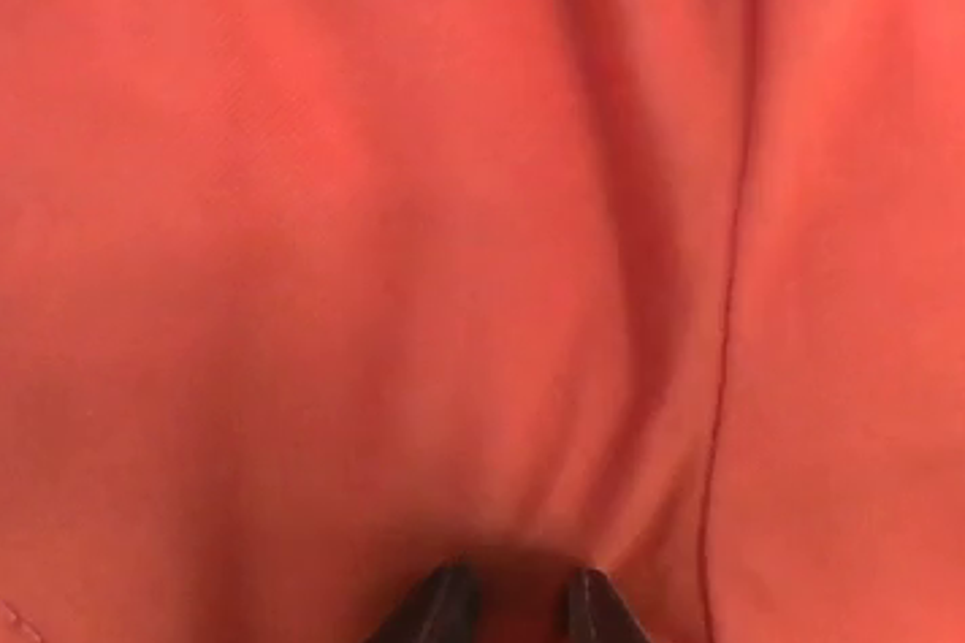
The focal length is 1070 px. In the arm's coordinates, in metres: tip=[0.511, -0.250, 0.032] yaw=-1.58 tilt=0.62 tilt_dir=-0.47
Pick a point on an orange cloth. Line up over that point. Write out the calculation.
Orange cloth: at (237, 210)
Spot straight below the gripper: (507, 582)
Gap right in the picture ≈ -0.032 m
Gap up in the picture ≈ 0.054 m
Picture right, in the arm's axes = (cos(yaw), sin(yaw)) = (cos(-1.58), sin(-1.58)) = (-0.009, -1.000)
Picture up, in the arm's axes = (-sin(yaw), cos(yaw)) = (1.000, -0.009)
Move = gap right · picture right + gap up · picture up = -0.032 · (-0.009, -1.000) + 0.054 · (1.000, -0.009) = (0.054, 0.032) m
Goal = tip + move = (0.511, -0.250) + (0.054, 0.032) = (0.565, -0.218) m
Distance to move = √(0.054² + 0.032²) = 0.063 m
Lined up already (within 0.02 m)? 0.063 ≥ 0.02, so no
